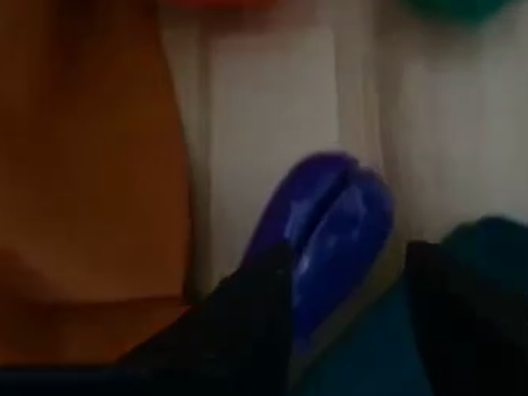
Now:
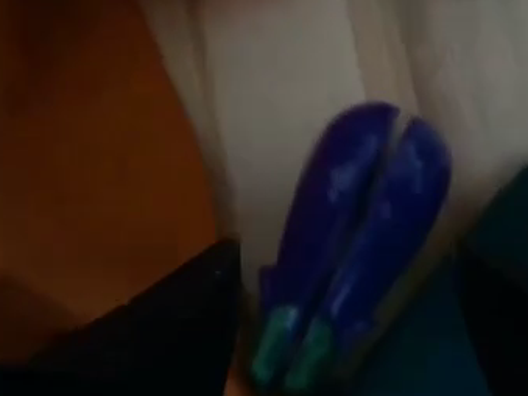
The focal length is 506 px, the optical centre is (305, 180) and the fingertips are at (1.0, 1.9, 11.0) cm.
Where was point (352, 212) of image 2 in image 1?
[302, 237]
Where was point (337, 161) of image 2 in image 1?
[297, 196]
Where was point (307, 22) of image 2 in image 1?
[299, 75]
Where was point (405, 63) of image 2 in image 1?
[377, 121]
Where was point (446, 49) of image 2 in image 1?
[413, 114]
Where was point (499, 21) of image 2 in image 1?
[462, 97]
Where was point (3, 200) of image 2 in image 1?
[18, 186]
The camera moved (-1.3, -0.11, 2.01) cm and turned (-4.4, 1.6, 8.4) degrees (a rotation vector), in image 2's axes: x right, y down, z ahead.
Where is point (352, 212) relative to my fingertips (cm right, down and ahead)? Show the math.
In image 1: (302, 237)
Lens distortion: small
Without the rotation = (302, 237) rotated by (4.4, -1.6, -8.4) degrees = (293, 199)
Shift in x = 293 − 352 = -59 px
Pixels from centre = 293 − 305 = -12 px
Depth = (focal length × move right − pixels from centre × move ahead) / shift = (506 × (-1.3) − (-12) × 2.01) / (-59) = (-657.8 − (-24.12)) / (-59) = -633.68 / (-59) = 10.7 cm
Right of the camera = (x − centre x) × depth / focal length = (352 − 305) × 10.7 / 506 = 1.0 cm
Down from the camera = (y − centre y) × depth / focal length = (212 − 180) × 10.7 / 506 = 0.7 cm
From the fingertips = (right, down, depth) − fingertips = (1.0, 0.7, 10.7) − (1.0, 1.9, 11.0) = (0.0, -1.2, -0.3) cm
Is that point where the fingertips would close? maybe
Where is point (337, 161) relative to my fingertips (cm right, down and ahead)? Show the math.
In image 1: (297, 196)
Lens distortion: small
Without the rotation = (297, 196) rotated by (4.4, -1.6, -8.4) degrees = (282, 159)
Shift in x = 282 − 337 = -55 px
Pixels from centre = 282 − 305 = -23 px
Depth = (focal length × move right − pixels from centre × move ahead) / shift = (506 × (-1.3) − (-23) × 2.01) / (-55) = (-657.8 − (-46.23)) / (-55) = -611.57 / (-55) = 11.1 cm
Right of the camera = (x − centre x) × depth / focal length = (337 − 305) × 11.1 / 506 = 0.7 cm
Down from the camera = (y − centre y) × depth / focal length = (161 − 180) × 11.1 / 506 = -0.4 cm
From the fingertips = (right, down, depth) − fingertips = (0.7, -0.4, 11.1) − (1.0, 1.9, 11.0) = (-0.3, -2.3, 0.1) cm
Is that point where the fingertips would close? no
